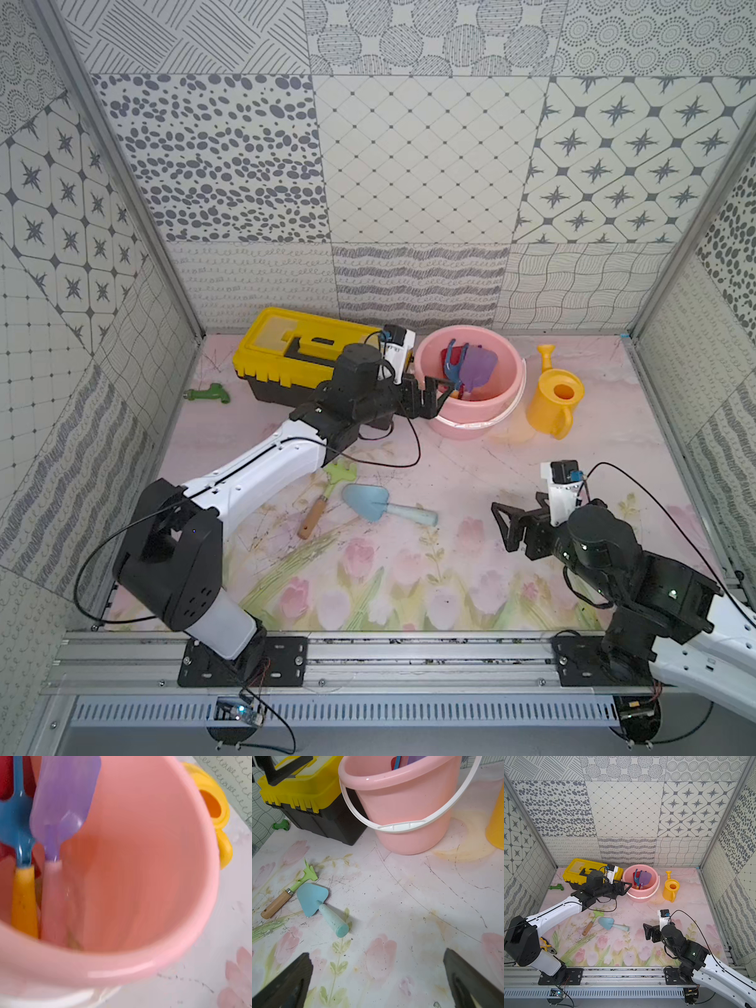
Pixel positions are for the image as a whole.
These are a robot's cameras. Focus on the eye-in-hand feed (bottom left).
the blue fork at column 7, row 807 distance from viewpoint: 10 inches
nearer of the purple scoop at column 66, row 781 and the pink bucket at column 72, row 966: The pink bucket
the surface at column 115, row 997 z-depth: 14 inches
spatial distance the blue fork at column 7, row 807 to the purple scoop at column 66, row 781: 2 inches
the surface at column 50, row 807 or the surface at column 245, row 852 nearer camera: The surface at column 50, row 807
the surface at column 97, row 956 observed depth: 6 inches
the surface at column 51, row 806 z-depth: 10 inches
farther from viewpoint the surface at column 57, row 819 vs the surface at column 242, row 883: The surface at column 242, row 883
